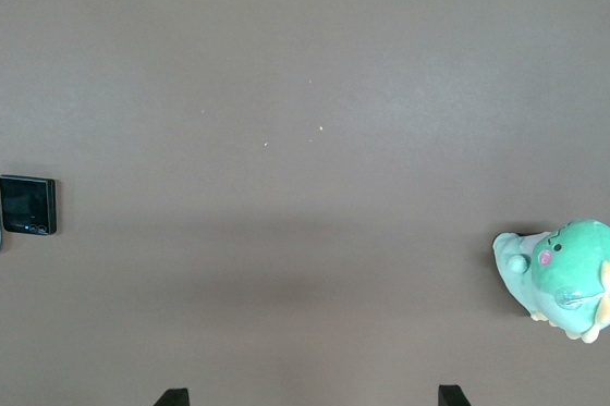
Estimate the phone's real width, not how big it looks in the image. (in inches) A gripper closing on the phone needs an opening of about 3.2 in.
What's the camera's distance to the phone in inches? In this image, the depth of the phone is roughly 24.0 in.
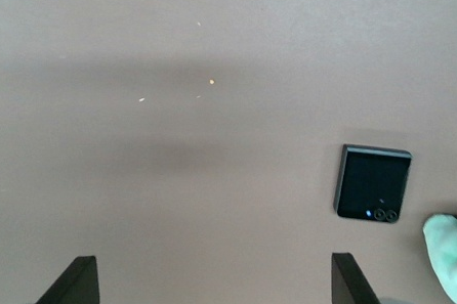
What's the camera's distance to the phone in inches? In this image, the depth of the phone is roughly 17.2 in.
